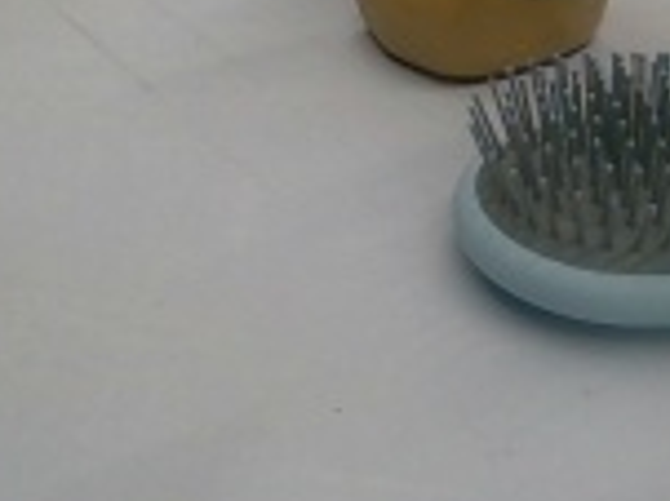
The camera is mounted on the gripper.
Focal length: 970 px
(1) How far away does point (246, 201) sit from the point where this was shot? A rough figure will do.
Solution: About 0.25 m from the camera.
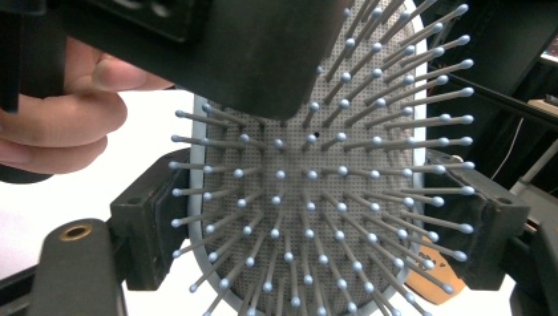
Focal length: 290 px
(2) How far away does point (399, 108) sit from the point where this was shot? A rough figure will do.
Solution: About 0.08 m from the camera.
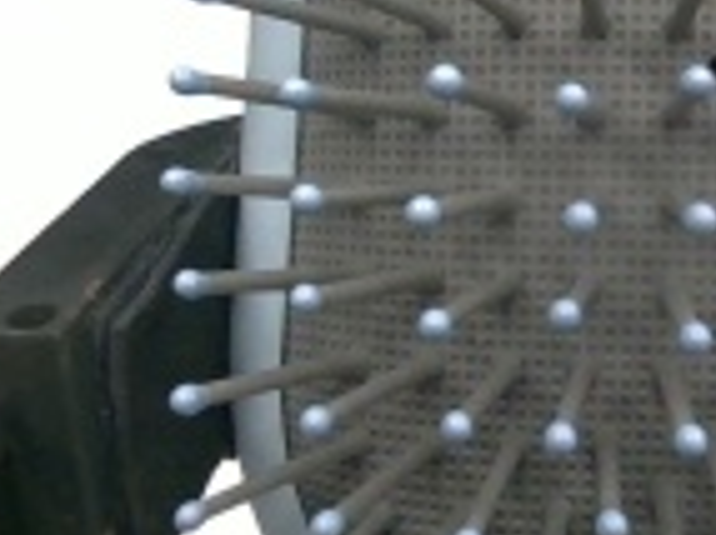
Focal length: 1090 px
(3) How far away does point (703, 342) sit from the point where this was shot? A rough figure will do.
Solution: About 0.08 m from the camera.
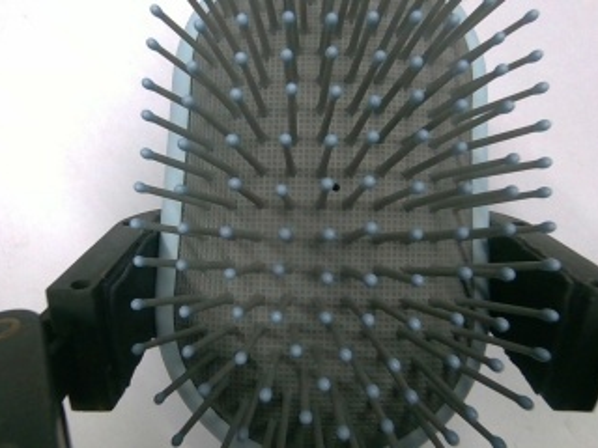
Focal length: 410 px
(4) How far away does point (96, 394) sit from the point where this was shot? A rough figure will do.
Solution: About 0.06 m from the camera.
